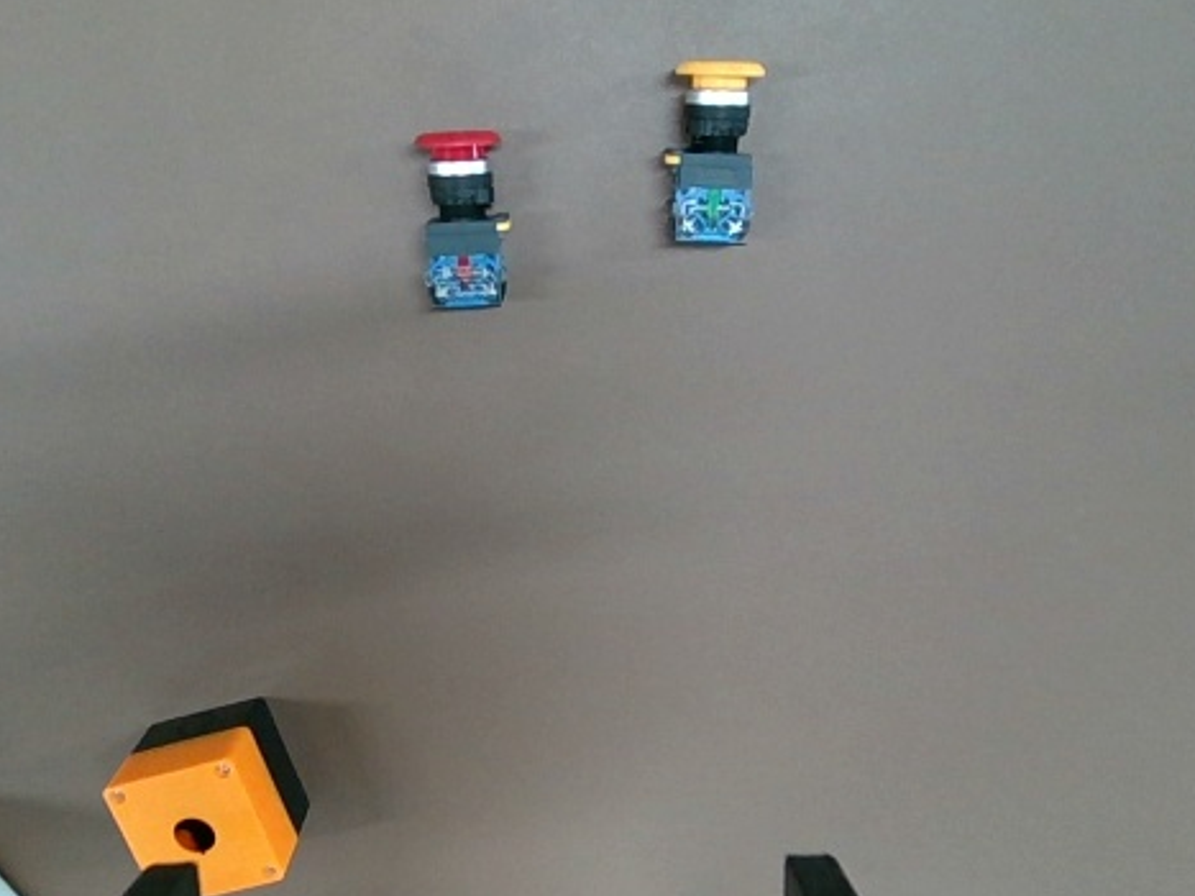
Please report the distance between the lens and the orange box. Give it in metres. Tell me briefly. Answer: Roughly 0.505 m.
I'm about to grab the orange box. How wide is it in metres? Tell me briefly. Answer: Looks like 0.095 m.
